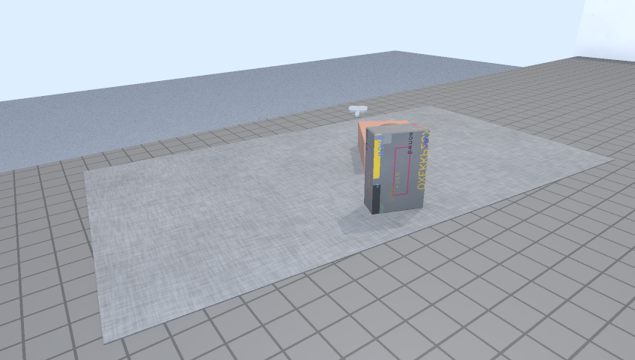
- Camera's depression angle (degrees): 24
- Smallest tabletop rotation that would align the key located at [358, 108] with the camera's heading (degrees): 9
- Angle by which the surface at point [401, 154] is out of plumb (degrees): 0
